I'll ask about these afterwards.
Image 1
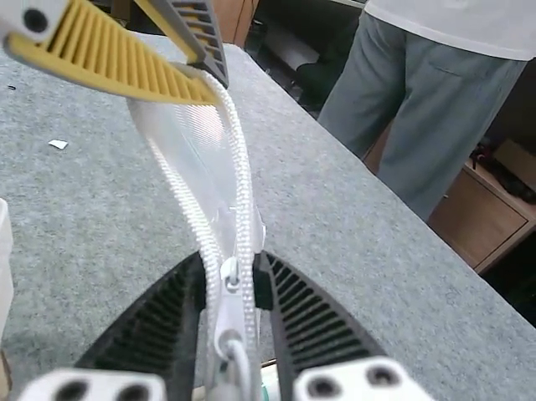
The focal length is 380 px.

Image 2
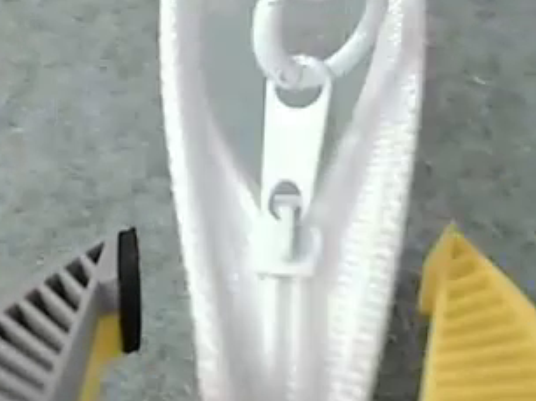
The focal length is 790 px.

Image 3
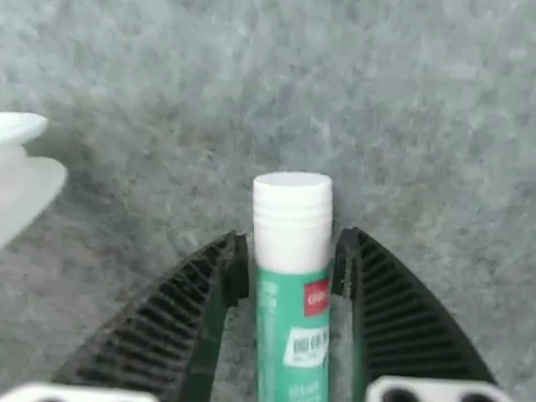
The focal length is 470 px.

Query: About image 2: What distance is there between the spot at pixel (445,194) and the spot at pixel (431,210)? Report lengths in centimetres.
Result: About 1.0 cm
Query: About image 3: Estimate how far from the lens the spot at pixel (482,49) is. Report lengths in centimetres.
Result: About 11.6 cm
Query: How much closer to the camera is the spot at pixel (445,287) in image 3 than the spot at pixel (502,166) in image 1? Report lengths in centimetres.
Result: 113.2 cm
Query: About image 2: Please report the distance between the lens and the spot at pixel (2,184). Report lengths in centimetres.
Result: About 35.2 cm
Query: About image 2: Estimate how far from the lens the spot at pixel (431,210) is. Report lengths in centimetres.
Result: About 33.8 cm
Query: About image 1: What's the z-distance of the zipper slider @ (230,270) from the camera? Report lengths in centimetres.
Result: About 12.7 cm
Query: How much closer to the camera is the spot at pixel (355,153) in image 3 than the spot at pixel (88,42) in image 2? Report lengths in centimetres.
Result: 26.2 cm
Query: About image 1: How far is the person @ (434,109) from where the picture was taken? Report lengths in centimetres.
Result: About 71.3 cm
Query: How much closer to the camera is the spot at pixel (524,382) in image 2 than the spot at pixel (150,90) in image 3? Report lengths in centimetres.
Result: 2.3 cm
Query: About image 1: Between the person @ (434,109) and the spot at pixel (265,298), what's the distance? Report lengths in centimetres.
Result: About 70.2 cm
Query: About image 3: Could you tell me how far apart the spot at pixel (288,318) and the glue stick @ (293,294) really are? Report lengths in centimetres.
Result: About 0.6 cm
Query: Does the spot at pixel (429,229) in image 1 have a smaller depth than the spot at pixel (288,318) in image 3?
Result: No
